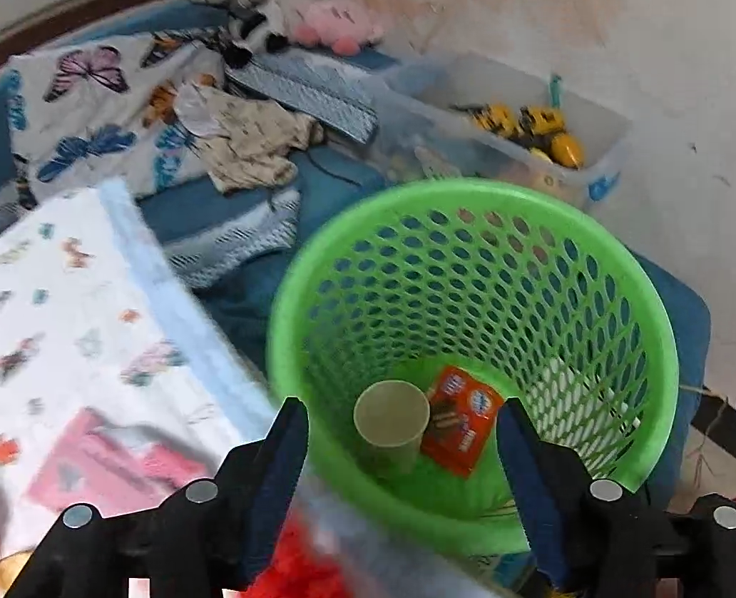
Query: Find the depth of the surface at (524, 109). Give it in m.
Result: Approximately 0.725 metres.
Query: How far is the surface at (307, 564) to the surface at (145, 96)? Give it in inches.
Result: Somewhere around 42.4 inches.
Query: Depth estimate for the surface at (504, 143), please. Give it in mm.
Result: I'd estimate 583 millimetres.
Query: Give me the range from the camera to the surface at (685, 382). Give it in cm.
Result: Approximately 61.1 centimetres.
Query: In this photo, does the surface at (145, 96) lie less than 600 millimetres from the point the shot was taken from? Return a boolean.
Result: false
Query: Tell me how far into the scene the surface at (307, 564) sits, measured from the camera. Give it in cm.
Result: Its depth is about 17.8 centimetres.
